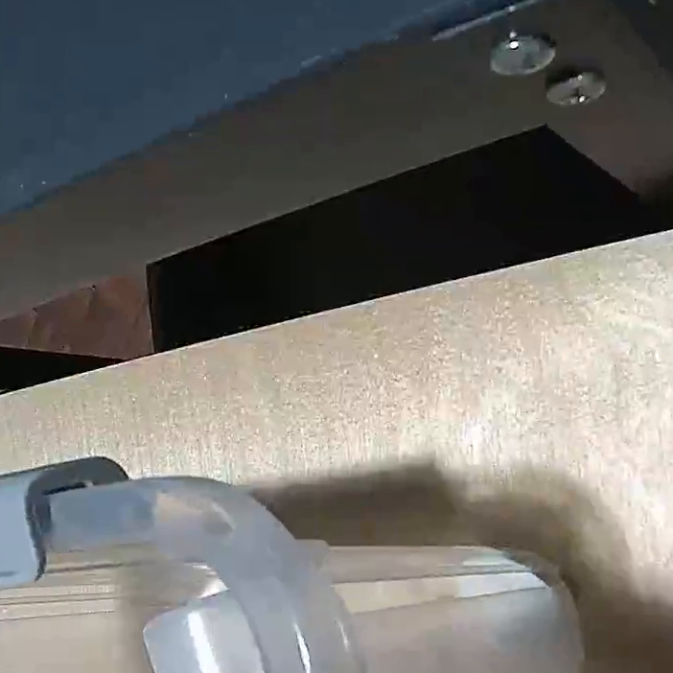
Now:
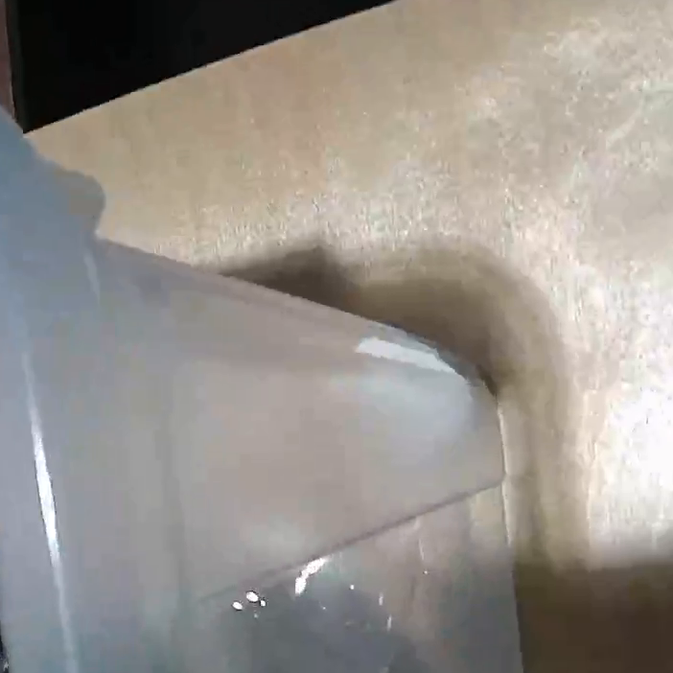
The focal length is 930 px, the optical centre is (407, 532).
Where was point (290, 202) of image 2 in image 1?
[407, 424]
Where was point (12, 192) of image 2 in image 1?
[297, 585]
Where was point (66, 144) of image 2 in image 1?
[216, 358]
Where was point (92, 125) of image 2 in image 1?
[234, 349]
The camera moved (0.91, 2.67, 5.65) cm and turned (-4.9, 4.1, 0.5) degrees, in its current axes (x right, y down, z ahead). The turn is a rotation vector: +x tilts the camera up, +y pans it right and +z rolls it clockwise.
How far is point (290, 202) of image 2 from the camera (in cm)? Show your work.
In image 1: (407, 424)
Lens distortion: small
Corrected for the turn = (407, 424) rotated by (4.9, -4.1, -0.5) degrees = (339, 342)
Shift in y = 342 - 202 = 140 px
Pixels from centre = 342 - 532 = -190 px
Depth = (focal length * move down - pixels from centre * move ahead) / shift = (930 * 2.67 - (-190) * 5.65) / 140 = (2483.1 - (-1073.5)) / 140 = 3556.6 / 140 = 25.4 cm
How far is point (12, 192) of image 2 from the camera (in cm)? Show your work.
In image 1: (297, 585)
Lens distortion: too large to triangulate
Depth by eye ≈ 8.0 cm
